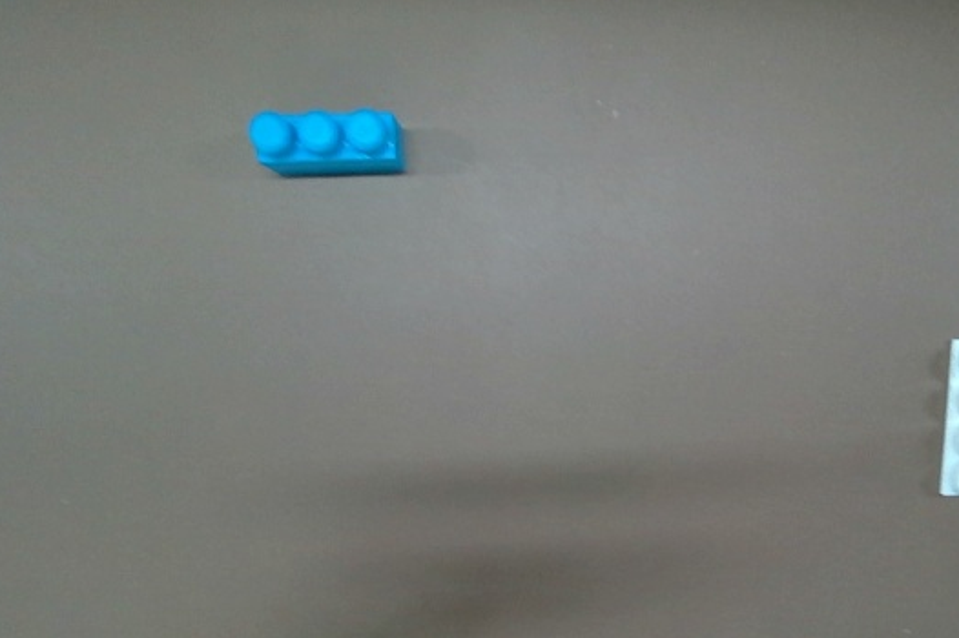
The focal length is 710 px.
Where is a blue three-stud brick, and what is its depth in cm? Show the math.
Location: (318, 143)
Edges: (254, 144), (402, 141)
Apparent span = √((402 − 254)² + (144 − 141)²) = 148 px
Actual span ≈ 9.6 cm
Distance = focal length × actual span ÷ apparent span = 710 × 9.6 ÷ 148 = 46.1 cm
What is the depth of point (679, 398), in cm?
55.6
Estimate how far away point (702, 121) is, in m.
0.530
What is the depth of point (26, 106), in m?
0.502
